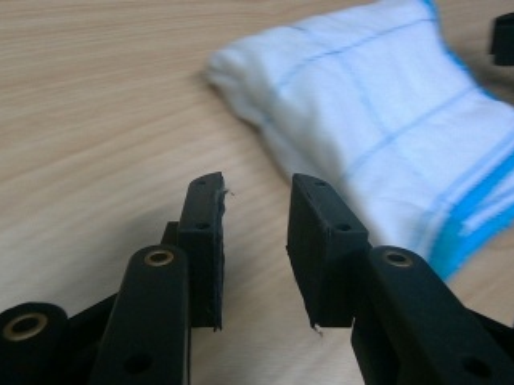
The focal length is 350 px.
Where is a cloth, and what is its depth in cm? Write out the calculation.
Position in the image: (375, 116)
Endpoints: (298, 23), (495, 233)
Apparent span = sqrt((495 - 298)^2 + (233 - 23)^2) = 288 px
Physical span: about 13.1 cm
Depth = focal length * physical span / apparent span = 350 * 13.1 / 288 = 15.9 cm
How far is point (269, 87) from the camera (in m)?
0.15
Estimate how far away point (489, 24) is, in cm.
30.1
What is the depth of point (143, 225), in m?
0.12
